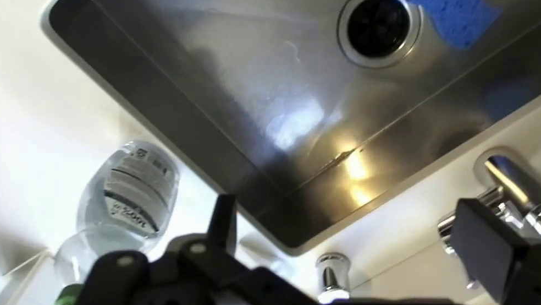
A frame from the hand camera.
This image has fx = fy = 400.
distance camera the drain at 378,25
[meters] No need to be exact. 0.58
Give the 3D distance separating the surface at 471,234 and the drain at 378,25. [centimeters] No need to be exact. 49
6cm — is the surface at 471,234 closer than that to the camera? No.
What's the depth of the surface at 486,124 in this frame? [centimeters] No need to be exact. 62
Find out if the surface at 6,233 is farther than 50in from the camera No.
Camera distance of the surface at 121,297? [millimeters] 92
